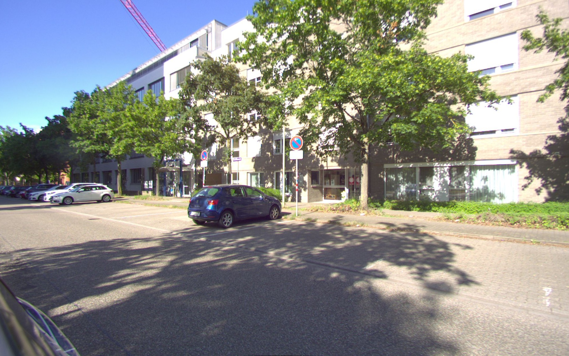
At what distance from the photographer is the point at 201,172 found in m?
30.0

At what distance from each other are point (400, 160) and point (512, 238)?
33.1 ft

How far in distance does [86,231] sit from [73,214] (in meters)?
8.57

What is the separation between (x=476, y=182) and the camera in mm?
14816

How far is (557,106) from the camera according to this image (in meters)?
12.6

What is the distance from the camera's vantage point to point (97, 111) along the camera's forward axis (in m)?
28.3

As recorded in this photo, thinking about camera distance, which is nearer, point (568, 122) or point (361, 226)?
point (361, 226)

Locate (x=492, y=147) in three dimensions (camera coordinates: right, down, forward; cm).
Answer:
(1006, -134, 1403)

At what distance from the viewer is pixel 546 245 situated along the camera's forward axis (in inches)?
259

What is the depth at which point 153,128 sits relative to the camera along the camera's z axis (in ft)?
72.8

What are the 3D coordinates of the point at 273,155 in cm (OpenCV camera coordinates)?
(-48, -163, 2356)

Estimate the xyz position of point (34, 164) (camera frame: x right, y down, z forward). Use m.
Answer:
(-40.92, -2.05, 49.27)

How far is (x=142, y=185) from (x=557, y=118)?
40.3 m

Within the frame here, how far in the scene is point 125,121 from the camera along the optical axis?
23.5 meters

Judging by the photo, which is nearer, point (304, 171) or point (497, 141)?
point (497, 141)

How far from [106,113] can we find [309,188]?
64.5ft

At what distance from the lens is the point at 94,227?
10.7m

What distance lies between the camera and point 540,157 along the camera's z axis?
1293cm

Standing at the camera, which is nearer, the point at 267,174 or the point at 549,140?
the point at 549,140

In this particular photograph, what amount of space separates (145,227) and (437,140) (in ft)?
35.4

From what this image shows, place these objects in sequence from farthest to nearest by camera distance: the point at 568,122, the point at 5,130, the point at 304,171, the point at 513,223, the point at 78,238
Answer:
the point at 5,130, the point at 304,171, the point at 568,122, the point at 513,223, the point at 78,238

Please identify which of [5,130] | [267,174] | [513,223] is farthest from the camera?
[5,130]

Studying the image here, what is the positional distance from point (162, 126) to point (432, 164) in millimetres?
18724
